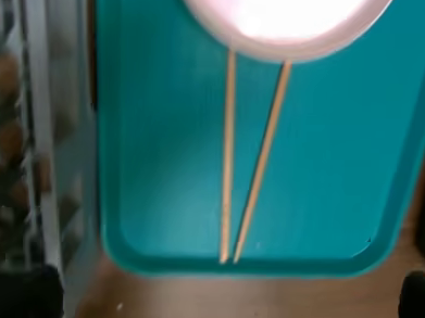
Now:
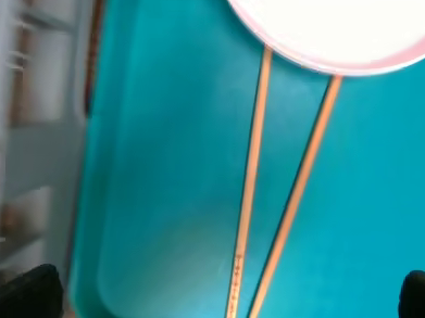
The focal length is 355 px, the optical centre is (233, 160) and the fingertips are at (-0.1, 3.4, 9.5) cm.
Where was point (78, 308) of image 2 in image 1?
[109, 249]
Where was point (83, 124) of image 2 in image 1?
[93, 118]
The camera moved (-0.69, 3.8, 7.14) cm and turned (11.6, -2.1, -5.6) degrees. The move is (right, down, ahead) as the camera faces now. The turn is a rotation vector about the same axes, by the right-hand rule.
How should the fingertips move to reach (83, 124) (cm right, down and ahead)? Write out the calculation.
In image 1: (93, 118)
Lens distortion: small
With the camera's turn undone = (93, 118) rotated by (-11.6, 2.1, 5.6) degrees = (110, 178)
Disparity in y = 178 - 124 = 54 px
Pixels from centre = 178 - 160 = 18 px
Depth = (focal length · move down - pixels from centre · move ahead) / disparity = (355 · 3.8 - 18 · 7.14) / 54 = (1349 - 128.52) / 54 = 1220.48 / 54 = 22.6 cm
Right of the camera = (x - centre x) · depth / focal length = (83 - 233) · 22.6 / 355 = -9.5 cm
Down from the camera = (y - centre y) · depth / focal length = (124 - 160) · 22.6 / 355 = -2.3 cm
Offset = (right, down, depth) - fingertips = (-9.5, -2.3, 22.6) - (-0.1, 3.4, 9.5) = (-9.4, -5.7, 13.1) cm
Between the fingers? no
